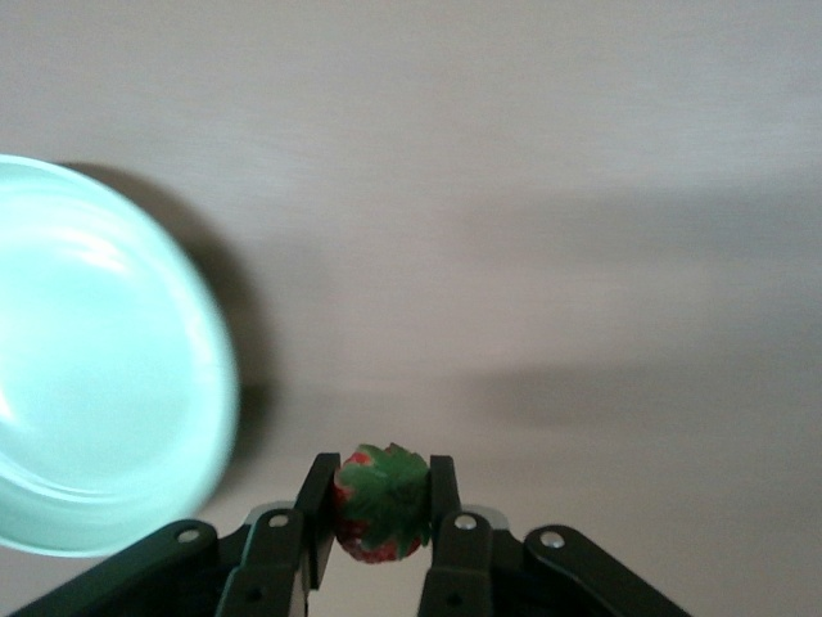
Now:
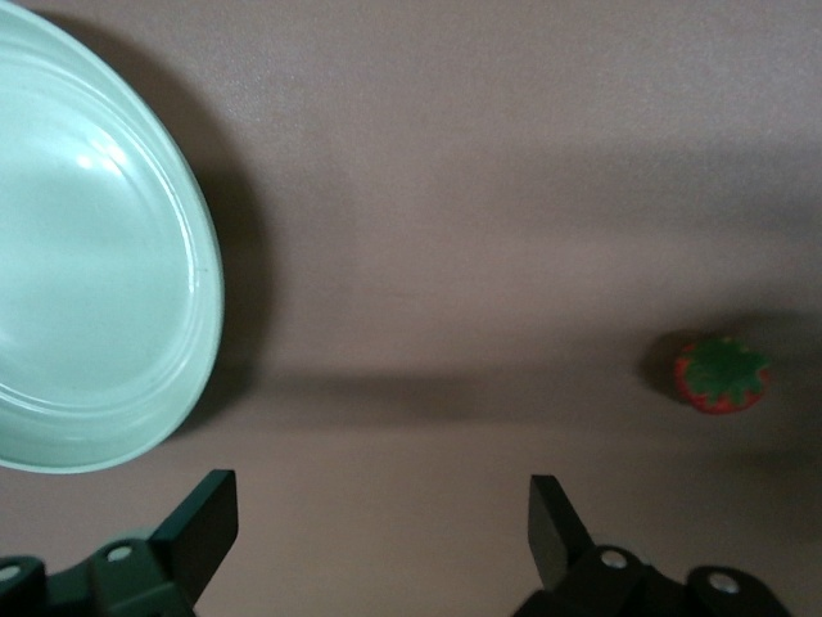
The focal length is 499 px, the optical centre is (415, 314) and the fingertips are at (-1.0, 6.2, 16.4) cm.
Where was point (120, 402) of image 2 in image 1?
[141, 487]
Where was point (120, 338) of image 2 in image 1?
[139, 427]
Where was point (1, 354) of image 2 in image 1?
[25, 444]
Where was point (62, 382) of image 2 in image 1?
[86, 470]
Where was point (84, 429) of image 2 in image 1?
[107, 514]
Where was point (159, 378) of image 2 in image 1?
[176, 463]
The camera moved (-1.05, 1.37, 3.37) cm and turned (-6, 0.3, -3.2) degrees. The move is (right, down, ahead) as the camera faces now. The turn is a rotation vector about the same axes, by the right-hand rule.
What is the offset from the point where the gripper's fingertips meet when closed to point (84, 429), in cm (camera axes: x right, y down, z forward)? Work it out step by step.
In image 1: (107, 514)
Lens distortion: small
With the camera's turn undone = (107, 514) rotated by (6, -0.3, 3.2) degrees = (105, 439)
Disparity in x = 105 - 84 = 21 px
Pixels from centre = 105 - 415 = -310 px
Depth = (focal length × move right - pixels from centre × move ahead) / disparity = (499 × (-1.05) - (-310) × 3.37) / 21 = (-523.95 - (-1044.7)) / 21 = 520.75 / 21 = 24.8 cm
Right of the camera ≈ -16.6 cm
Down from the camera ≈ 5.8 cm
Offset = (right, down, depth) - fingertips = (-16.6, 5.8, 24.8) - (-1.0, 6.2, 16.4) = (-15.6, -0.4, 8.4) cm
If I closed now, would that point be between the fingertips? no
